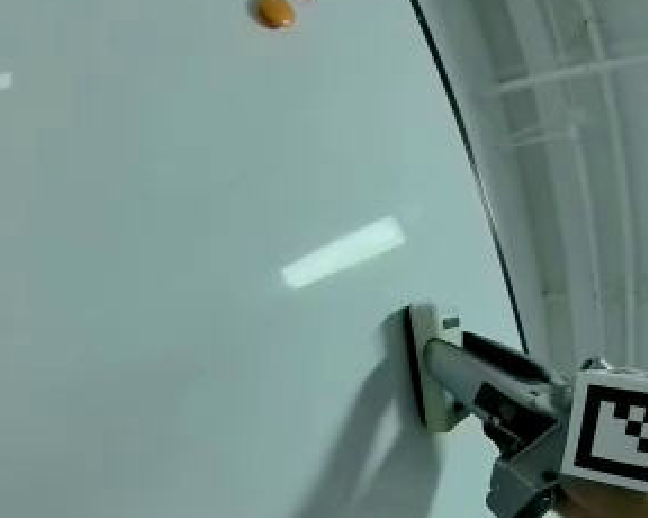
Camera distance of the eraser seen at (x=421, y=334)?

approximately 25.6 cm

Is the camera closer to point (x=626, y=480) than to point (x=604, y=140)? Yes or no?

yes

Tell me the distance between the camera and point (x=453, y=75).

approximately 138.3 cm

Depth of point (x=583, y=494) from the viewer?

approximately 14.1 cm

point (x=543, y=447) further than 7 cm from cam
Yes or no?

yes

